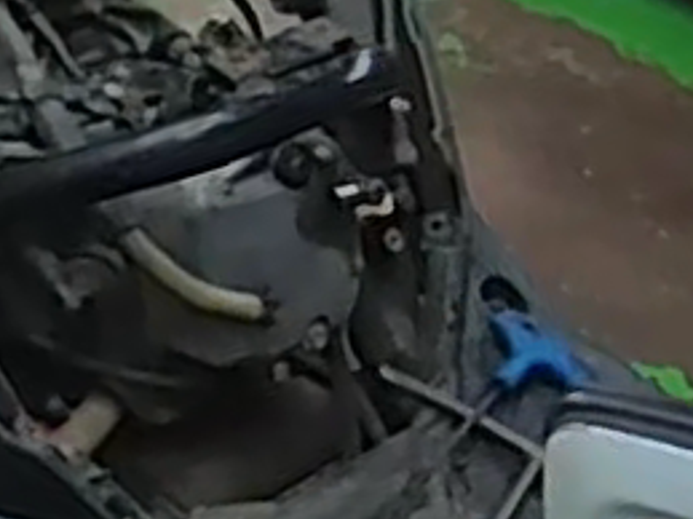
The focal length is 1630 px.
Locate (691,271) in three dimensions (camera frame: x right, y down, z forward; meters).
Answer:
(0.359, 0.012, 1.683)

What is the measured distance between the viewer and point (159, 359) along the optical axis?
0.836 metres

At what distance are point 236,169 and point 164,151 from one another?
49 millimetres

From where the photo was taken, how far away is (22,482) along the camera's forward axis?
2.528 feet

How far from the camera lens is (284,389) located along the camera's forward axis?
0.949 m

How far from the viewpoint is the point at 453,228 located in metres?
0.908

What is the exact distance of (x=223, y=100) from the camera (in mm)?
738

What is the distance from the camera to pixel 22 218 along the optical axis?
0.792 meters

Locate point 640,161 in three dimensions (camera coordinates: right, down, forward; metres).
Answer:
(0.357, -0.118, 1.971)

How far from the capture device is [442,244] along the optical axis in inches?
35.70

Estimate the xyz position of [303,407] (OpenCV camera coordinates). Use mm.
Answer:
(-25, 86, 947)

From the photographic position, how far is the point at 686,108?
193.8 centimetres

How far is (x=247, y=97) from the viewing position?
0.726m
